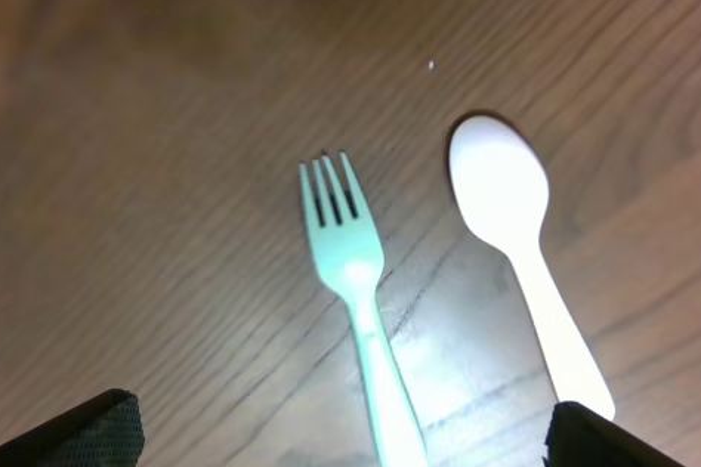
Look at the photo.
Query: A person stands in front of the camera, facing it. Which of their hands, left or right, is farther from the white handle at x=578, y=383?
Result: Right
Query: Which thirds line would the white handle have to cross the centre of the frame to reach: right or left?
Result: Left
